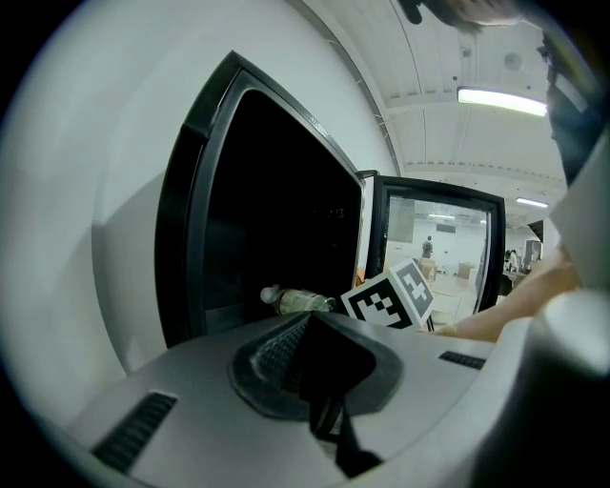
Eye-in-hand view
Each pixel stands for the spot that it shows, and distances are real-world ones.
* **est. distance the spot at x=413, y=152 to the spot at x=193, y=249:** 3.679 meters
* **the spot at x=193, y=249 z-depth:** 0.088 meters
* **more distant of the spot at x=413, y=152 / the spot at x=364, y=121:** the spot at x=413, y=152
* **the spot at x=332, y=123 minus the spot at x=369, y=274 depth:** 0.490 meters
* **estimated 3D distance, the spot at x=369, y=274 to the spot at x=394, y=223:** 0.141 meters
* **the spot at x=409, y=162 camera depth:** 2.702 meters
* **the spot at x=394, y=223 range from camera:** 0.328 meters
